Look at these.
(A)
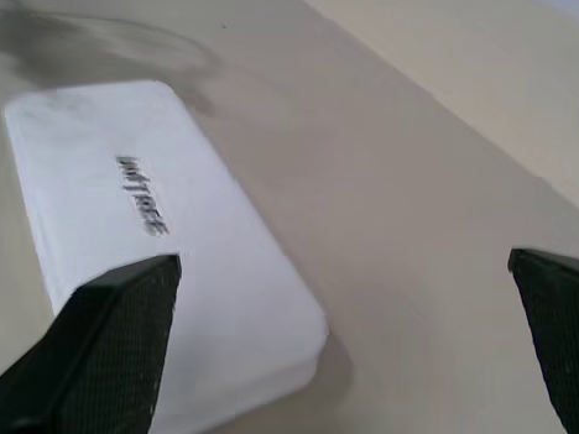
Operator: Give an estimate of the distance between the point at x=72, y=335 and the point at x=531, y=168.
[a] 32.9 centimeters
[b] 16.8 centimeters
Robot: [a] 32.9 centimeters
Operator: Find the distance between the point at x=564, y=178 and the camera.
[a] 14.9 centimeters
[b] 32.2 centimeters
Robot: [b] 32.2 centimeters
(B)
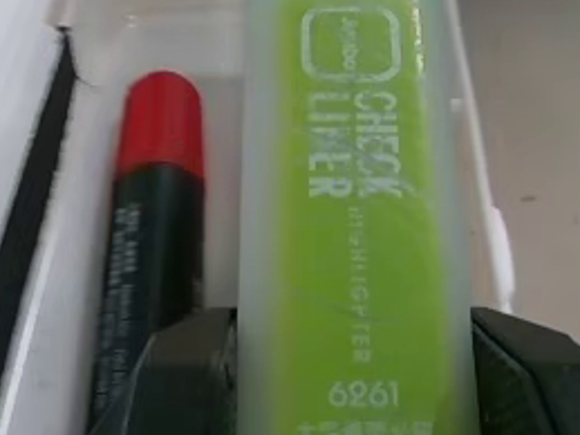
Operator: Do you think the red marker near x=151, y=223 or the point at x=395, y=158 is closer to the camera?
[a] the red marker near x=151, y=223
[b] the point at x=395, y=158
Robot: [b] the point at x=395, y=158
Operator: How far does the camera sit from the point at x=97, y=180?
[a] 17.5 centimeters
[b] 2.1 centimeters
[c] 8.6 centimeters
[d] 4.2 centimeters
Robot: [a] 17.5 centimeters
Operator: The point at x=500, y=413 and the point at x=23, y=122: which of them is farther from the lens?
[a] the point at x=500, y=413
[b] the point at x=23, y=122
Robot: [b] the point at x=23, y=122
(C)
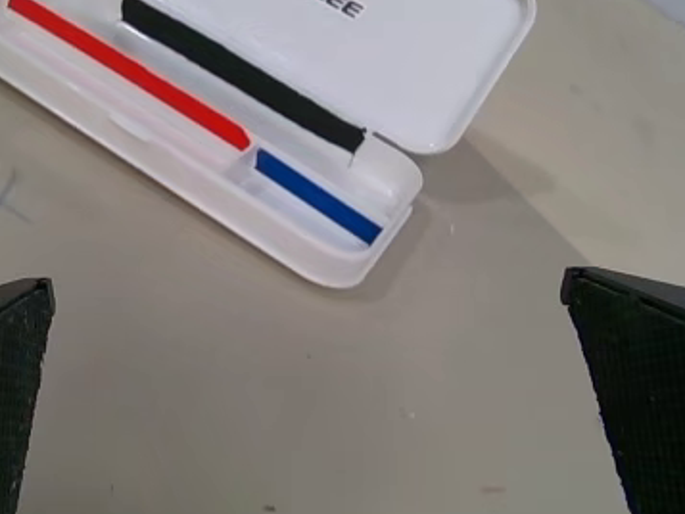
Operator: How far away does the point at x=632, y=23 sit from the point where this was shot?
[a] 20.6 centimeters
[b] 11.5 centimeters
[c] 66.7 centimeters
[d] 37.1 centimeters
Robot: [c] 66.7 centimeters
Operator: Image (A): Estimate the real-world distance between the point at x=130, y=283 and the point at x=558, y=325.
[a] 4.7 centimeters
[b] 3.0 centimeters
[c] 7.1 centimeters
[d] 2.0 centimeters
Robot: [c] 7.1 centimeters
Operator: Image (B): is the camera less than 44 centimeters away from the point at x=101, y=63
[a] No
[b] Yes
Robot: [b] Yes
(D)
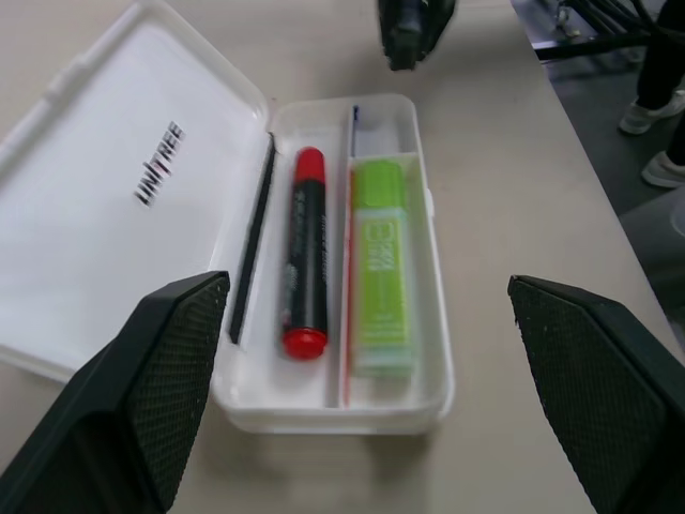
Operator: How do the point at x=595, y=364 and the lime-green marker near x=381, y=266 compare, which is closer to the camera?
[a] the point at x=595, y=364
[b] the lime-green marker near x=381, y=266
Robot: [a] the point at x=595, y=364
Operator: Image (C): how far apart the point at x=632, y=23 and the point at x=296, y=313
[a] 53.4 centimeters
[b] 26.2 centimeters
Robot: [a] 53.4 centimeters
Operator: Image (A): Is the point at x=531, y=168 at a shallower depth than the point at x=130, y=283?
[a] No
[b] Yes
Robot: [a] No
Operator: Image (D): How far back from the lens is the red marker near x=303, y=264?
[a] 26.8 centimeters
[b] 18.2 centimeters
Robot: [b] 18.2 centimeters
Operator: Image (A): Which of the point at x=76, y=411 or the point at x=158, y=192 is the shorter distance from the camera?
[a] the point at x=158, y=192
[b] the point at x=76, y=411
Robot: [b] the point at x=76, y=411
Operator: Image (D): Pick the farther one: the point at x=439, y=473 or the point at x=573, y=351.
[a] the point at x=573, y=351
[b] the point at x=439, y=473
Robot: [b] the point at x=439, y=473
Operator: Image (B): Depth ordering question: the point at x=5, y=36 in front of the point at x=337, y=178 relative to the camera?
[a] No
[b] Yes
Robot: [a] No
